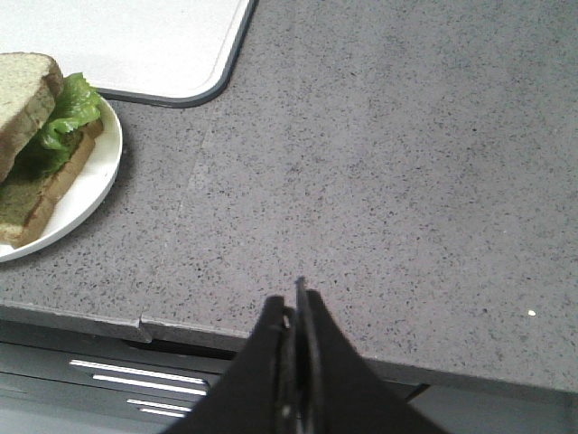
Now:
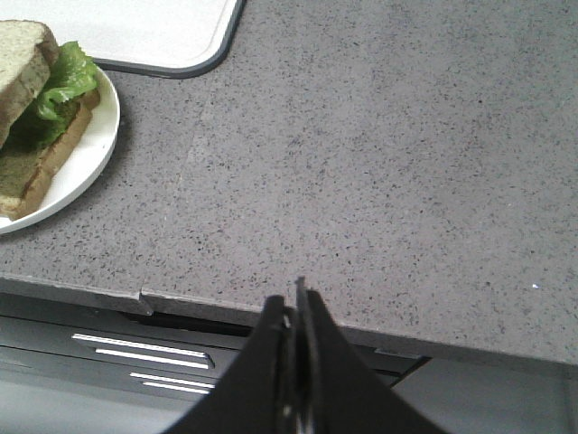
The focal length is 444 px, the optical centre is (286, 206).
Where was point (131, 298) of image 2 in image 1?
[130, 326]
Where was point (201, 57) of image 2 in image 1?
[203, 87]
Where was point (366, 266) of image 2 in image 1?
[364, 293]
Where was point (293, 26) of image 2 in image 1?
[292, 57]
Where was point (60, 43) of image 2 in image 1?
[65, 75]
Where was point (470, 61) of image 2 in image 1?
[463, 91]
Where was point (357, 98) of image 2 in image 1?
[354, 126]
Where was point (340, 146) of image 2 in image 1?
[338, 173]
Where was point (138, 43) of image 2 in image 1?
[141, 74]
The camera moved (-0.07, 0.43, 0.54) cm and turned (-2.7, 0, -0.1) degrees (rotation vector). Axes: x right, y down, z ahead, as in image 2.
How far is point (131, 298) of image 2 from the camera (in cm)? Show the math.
Match in image 1: (130, 326)
Lens distortion: small
Corrected for the turn = (130, 326) rotated by (2.7, 0, 0.1) degrees = (132, 304)
Parallax in y = 304 − 298 = 6 px, too small to triangulate
Depth by eye ≈ 29.6 cm
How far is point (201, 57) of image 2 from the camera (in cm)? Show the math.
Match in image 1: (203, 87)
Lens distortion: small
Corrected for the turn = (203, 87) rotated by (2.7, 0, 0.1) degrees = (202, 64)
Parallax in y = 64 − 57 = 7 px, too small to triangulate
Depth by eye ≈ 40.1 cm
